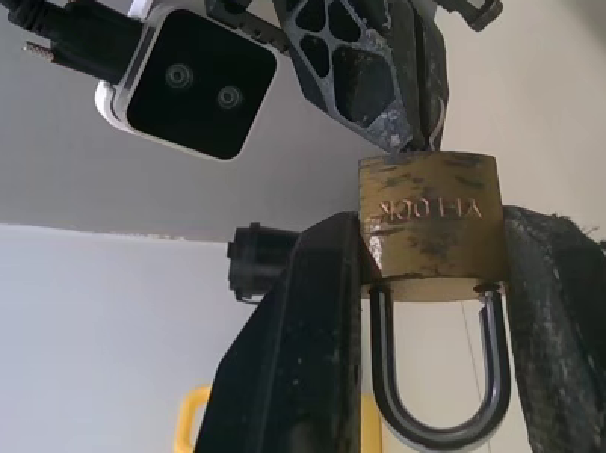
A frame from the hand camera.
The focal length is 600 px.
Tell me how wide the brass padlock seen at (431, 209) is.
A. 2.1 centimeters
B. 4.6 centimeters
A
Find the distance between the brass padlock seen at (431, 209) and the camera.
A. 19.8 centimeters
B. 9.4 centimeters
B
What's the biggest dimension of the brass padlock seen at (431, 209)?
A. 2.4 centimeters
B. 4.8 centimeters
B
